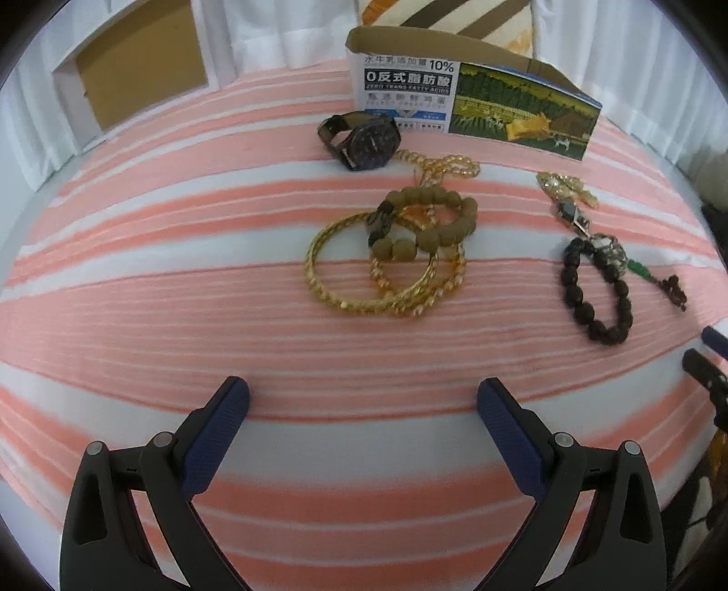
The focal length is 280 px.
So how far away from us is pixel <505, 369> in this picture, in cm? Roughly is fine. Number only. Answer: 11
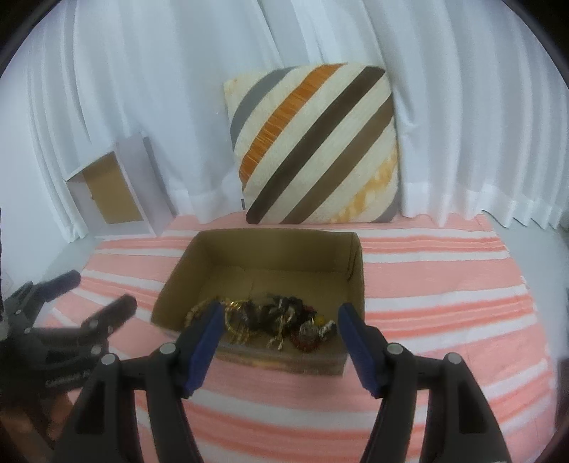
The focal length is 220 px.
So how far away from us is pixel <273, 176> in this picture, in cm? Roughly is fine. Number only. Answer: 46
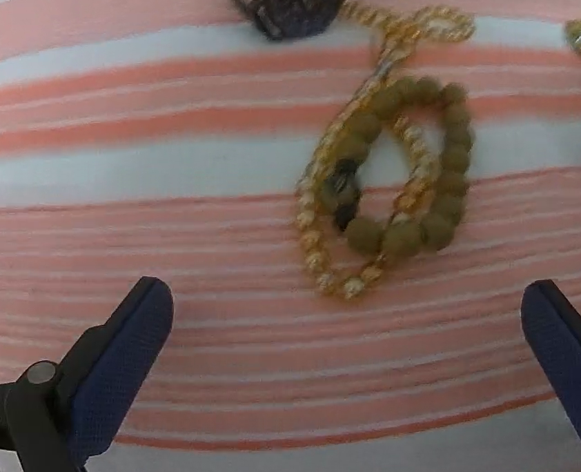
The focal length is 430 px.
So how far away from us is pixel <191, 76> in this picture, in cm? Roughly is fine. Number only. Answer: 18
